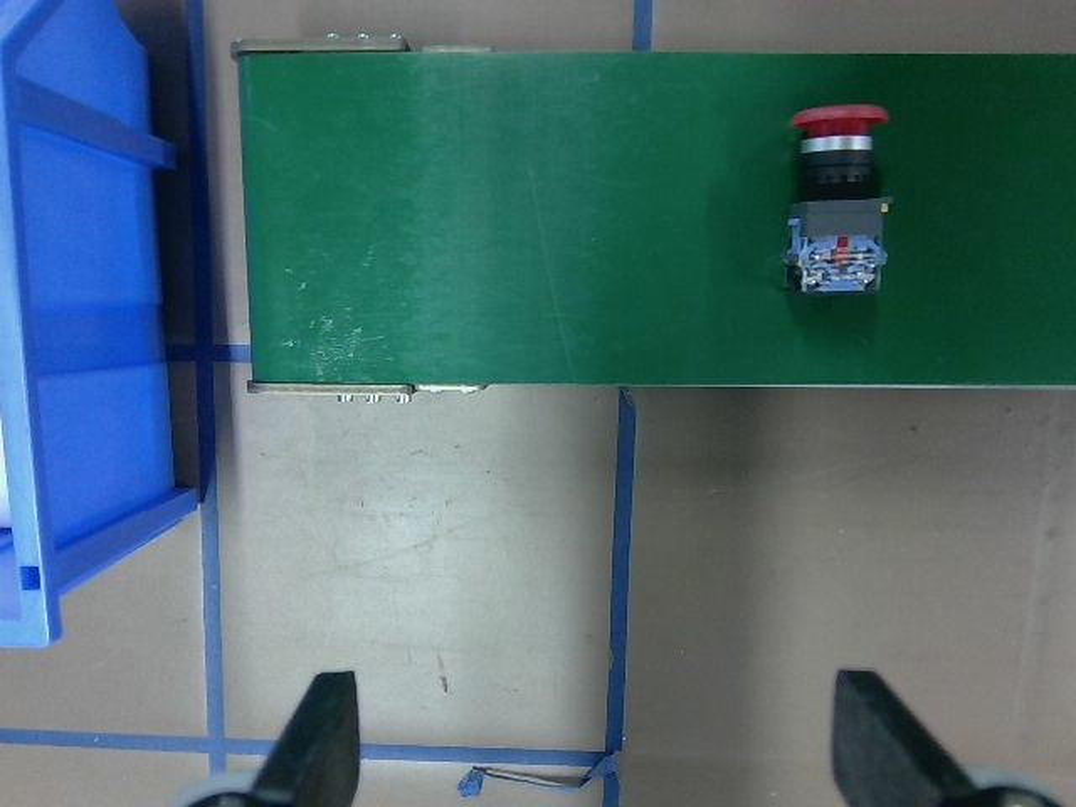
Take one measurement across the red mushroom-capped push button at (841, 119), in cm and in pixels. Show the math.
Real size ≈ 4.2 cm
Endpoints: (792, 122), (888, 118)
Size in pixels = sqrt((888 - 792)^2 + (122 - 118)^2) = 96 px
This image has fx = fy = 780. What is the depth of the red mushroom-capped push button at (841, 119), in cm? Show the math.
Distance from the camera = focal length * real size / size in pixels = 780 * 4.2 / 96 = 34.1 cm
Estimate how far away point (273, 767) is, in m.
0.112
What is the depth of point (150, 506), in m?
0.407
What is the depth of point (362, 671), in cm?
46.3
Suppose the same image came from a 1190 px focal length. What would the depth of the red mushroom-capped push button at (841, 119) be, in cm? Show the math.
Distance from the camera = focal length * real size / size in pixels = 1190 * 4.2 / 96 = 52.1 cm
